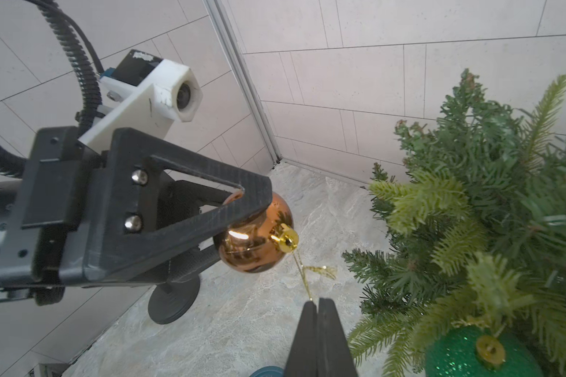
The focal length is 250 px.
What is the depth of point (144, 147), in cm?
12.5
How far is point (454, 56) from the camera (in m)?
0.387
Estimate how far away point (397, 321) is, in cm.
25.1
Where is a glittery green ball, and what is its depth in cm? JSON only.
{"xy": [452, 361], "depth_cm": 12.9}
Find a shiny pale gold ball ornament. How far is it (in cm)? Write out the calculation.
Pixel: (257, 242)
Opposite edges: (227, 263), (291, 216)
Size in the image = sqrt((291 - 227)**2 + (263 - 216)**2) = 79 px
Physical size ~ 4.4 cm
Depth = focal length * physical size / size in the image = 250 * 4.4 / 79 = 13.9 cm
